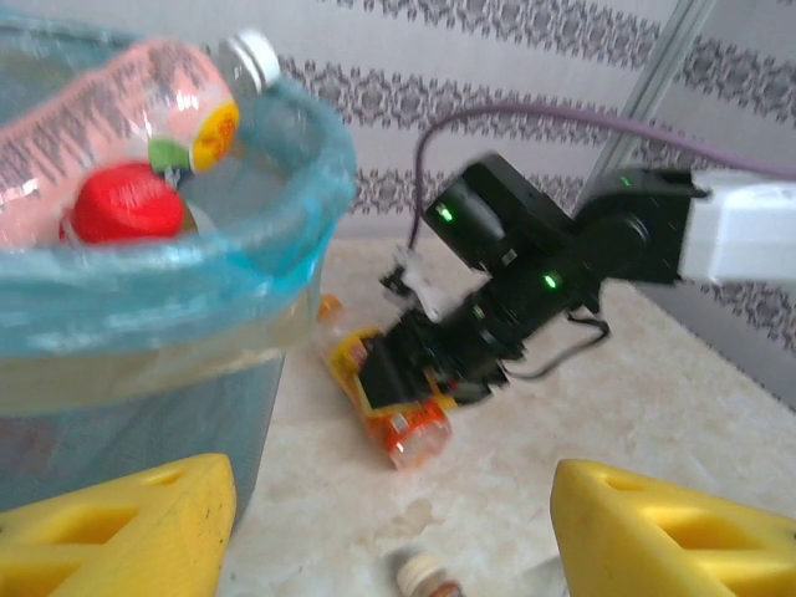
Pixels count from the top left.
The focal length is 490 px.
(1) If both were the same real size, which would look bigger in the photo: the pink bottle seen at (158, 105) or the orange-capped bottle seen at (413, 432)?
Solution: the pink bottle
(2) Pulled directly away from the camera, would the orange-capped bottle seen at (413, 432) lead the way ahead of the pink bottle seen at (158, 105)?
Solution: yes
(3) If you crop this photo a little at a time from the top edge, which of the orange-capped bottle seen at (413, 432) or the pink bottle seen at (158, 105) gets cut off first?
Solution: the pink bottle
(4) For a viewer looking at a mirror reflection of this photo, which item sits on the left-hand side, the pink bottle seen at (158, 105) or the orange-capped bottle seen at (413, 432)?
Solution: the orange-capped bottle
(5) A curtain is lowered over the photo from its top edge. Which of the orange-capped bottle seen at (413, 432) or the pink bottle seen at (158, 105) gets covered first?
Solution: the pink bottle
